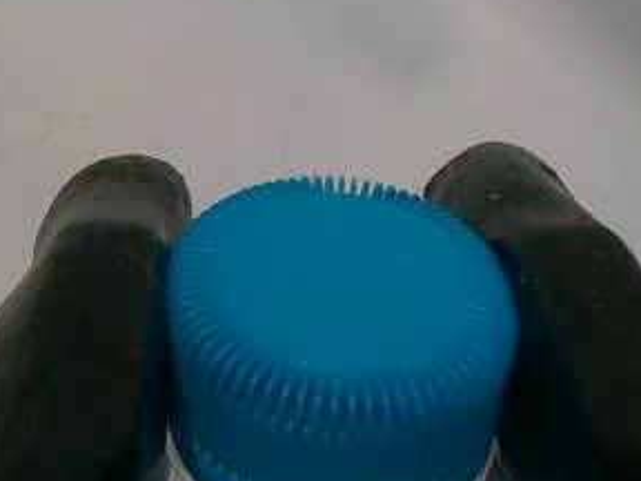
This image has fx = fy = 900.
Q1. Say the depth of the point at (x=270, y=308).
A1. 71 mm, roughly.

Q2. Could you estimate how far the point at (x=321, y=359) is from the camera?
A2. It's 69 mm away.

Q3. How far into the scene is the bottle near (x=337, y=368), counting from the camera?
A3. The depth is 68 mm.

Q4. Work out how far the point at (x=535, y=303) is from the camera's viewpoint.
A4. 72 mm, roughly.

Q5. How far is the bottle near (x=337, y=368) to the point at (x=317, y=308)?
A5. My estimate is 5 mm.

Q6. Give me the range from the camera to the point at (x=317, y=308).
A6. It's 71 mm away.

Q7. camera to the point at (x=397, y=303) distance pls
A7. Roughly 73 mm.

